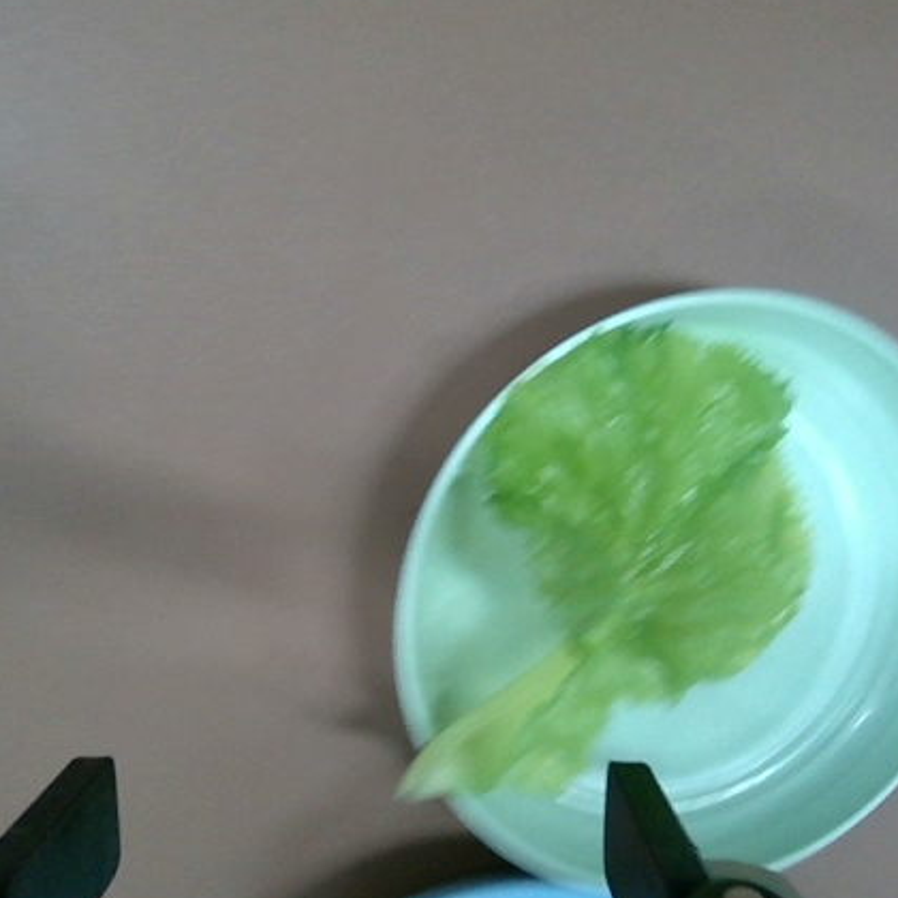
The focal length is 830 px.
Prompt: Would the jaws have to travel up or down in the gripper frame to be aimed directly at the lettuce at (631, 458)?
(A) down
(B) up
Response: B

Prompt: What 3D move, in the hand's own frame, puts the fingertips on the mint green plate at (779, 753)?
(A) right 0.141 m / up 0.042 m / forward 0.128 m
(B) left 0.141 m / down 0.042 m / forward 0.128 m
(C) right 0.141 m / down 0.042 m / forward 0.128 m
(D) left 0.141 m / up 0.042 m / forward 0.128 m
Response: C

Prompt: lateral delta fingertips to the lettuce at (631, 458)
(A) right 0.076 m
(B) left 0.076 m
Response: A

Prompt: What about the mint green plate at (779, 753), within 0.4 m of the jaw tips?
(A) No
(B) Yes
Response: B

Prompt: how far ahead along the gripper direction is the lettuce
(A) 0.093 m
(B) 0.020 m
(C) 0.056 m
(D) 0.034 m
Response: A

